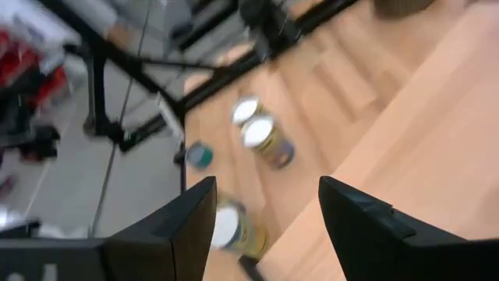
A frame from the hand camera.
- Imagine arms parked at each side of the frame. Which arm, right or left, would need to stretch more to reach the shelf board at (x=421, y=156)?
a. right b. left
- b. left
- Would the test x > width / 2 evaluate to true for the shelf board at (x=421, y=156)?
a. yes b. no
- a. yes
